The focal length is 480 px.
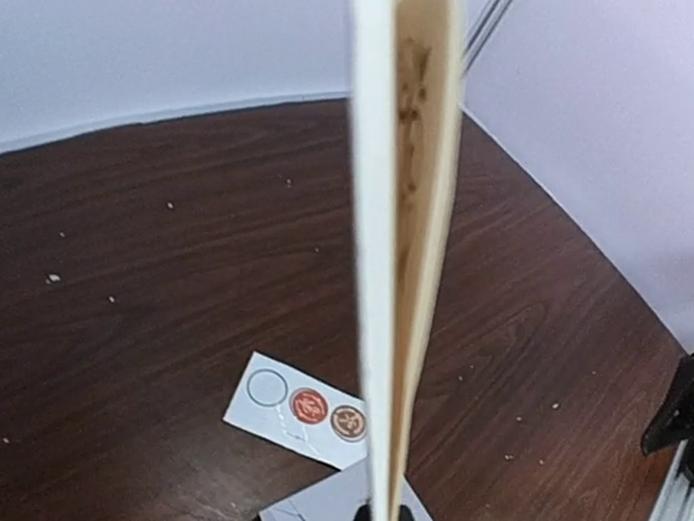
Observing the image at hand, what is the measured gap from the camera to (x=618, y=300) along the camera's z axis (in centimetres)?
66.6

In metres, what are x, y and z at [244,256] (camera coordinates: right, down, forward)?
(-0.097, -0.004, 0.452)

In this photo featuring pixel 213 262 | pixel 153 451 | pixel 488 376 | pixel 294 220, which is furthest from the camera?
pixel 294 220

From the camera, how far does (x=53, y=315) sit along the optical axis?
0.34 meters

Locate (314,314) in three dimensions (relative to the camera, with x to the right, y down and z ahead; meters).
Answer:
(-0.030, 0.049, 0.439)

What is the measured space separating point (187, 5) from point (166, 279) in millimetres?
304

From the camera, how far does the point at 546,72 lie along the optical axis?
780 mm

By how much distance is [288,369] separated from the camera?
0.39 meters

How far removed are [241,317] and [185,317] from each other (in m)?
0.05

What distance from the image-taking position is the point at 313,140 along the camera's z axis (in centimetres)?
61.6

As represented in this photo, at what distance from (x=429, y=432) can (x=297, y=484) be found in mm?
131

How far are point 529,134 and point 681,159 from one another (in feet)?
0.95

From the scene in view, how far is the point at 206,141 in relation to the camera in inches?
21.12

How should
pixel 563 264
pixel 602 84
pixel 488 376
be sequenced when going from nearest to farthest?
pixel 488 376
pixel 563 264
pixel 602 84

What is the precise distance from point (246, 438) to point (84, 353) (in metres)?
0.14

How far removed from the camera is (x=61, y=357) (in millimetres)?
321

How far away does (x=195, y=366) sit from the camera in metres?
0.36

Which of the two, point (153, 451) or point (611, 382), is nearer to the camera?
point (153, 451)

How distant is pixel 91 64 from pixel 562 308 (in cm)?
63.6

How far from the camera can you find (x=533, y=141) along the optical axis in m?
0.84

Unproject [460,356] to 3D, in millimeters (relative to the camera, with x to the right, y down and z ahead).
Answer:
(114, 97, 474)

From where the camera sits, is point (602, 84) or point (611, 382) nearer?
point (611, 382)

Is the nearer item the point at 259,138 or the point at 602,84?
the point at 259,138
